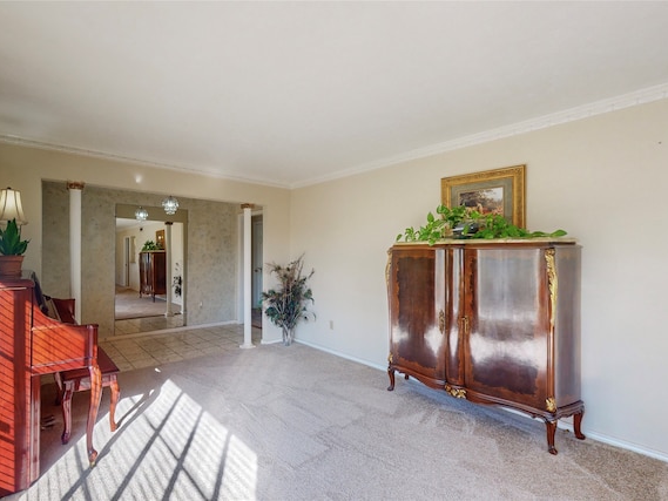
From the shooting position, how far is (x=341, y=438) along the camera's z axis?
8.60ft

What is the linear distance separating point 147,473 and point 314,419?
1.26 meters

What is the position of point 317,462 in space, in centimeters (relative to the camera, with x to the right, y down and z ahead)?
(-11, 140, 230)

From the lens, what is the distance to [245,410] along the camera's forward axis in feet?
10.0

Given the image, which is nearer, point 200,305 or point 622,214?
point 622,214

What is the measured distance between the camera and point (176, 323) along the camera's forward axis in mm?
6764

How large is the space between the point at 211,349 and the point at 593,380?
4.43 meters

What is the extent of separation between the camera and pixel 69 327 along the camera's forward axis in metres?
2.18

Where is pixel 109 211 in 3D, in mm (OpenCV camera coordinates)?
(-3673, -634, 5620)

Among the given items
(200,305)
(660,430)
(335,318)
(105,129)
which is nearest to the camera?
(660,430)

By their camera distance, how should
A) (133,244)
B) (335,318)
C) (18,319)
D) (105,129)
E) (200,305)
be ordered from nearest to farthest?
(18,319) < (105,129) < (335,318) < (200,305) < (133,244)

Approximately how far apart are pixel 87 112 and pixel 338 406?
327 centimetres

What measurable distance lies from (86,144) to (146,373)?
2.59 metres

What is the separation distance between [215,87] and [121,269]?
11.2 meters

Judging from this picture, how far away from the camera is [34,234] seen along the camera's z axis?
331cm

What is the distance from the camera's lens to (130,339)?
5.59m

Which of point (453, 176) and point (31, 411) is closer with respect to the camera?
point (31, 411)

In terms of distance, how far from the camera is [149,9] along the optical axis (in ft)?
5.30

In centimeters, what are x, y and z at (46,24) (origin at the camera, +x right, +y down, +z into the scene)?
(-144, -114, 171)

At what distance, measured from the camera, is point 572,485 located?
2147mm

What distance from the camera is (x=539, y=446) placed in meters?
2.57

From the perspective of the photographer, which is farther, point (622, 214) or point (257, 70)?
point (622, 214)

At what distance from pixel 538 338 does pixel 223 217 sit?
5781mm
